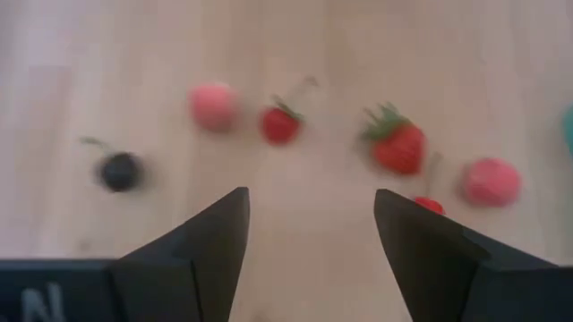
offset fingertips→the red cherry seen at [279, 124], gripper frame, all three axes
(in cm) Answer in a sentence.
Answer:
Relative to the gripper's fingertips, the red cherry seen at [279, 124] is positioned 1.5 cm to the left, 1.1 cm up and 8.7 cm forward.
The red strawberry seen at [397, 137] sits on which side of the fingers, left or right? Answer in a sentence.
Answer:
To grasp the red strawberry seen at [397, 137], the jaws have to slide right.
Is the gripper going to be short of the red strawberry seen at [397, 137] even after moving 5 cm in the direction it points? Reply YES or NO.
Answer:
YES
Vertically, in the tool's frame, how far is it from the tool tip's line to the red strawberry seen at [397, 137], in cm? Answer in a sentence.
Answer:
For the arm to point straight at the red strawberry seen at [397, 137], its up/down shift in the gripper's own frame is 0.6 cm up.
